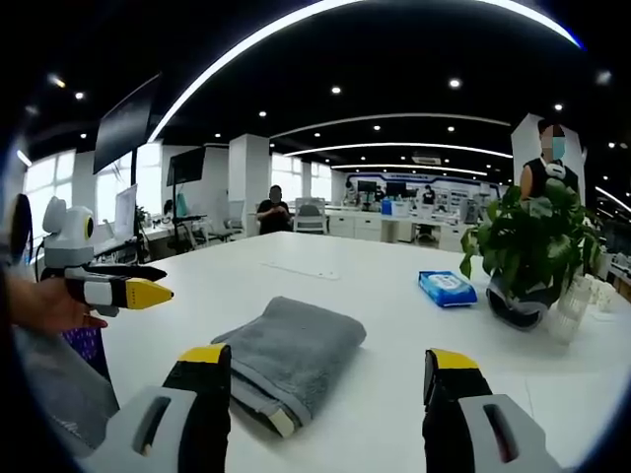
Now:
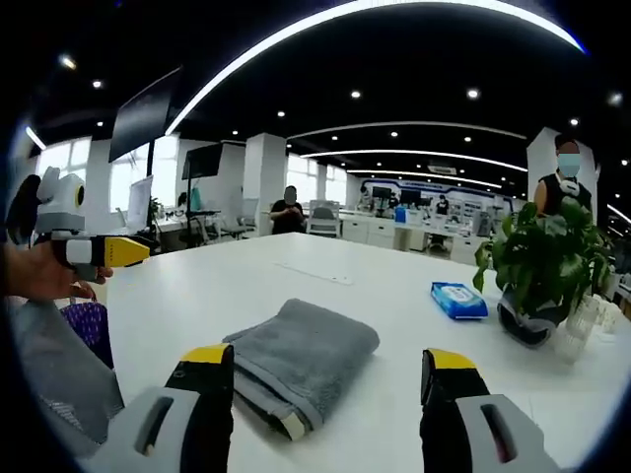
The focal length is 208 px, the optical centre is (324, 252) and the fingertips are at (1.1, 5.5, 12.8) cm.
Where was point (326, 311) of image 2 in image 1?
[313, 308]
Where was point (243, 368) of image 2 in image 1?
[231, 368]
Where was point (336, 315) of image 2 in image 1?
[323, 311]
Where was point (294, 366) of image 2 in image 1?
[280, 363]
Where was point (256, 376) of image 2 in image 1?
[244, 375]
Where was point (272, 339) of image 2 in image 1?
[258, 338]
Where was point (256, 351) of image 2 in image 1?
[243, 350]
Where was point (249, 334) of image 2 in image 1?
[236, 335]
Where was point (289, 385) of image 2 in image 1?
[275, 382]
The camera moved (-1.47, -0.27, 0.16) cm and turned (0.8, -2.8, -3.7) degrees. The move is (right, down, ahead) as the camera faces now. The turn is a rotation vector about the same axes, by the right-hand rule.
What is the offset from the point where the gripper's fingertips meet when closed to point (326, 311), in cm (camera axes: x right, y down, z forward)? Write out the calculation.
In image 1: (313, 308)
Lens distortion: small
With the camera's turn undone = (313, 308) rotated by (-0.8, 2.8, 3.7) degrees = (319, 311)
Disparity in x = 319 − 326 = -7 px, too small to triangulate
Depth by eye ≈ 31.8 cm
Right of the camera ≈ 0.3 cm
Down from the camera ≈ 9.4 cm
From the fingertips = (right, down, depth) − fingertips = (0.3, 9.4, 31.8) − (1.1, 5.5, 12.8) = (-0.8, 3.9, 19.0) cm
Between the fingers? no
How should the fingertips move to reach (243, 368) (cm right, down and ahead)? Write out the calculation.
In image 1: (231, 368)
Lens distortion: too large to triangulate
Depth by eye ≈ 20.6 cm
Right of the camera ≈ -9.7 cm
Down from the camera ≈ 13.8 cm
From the fingertips = (right, down, depth) − fingertips = (-9.7, 13.8, 20.6) − (1.1, 5.5, 12.8) = (-10.8, 8.3, 7.8) cm
Between the fingers? no
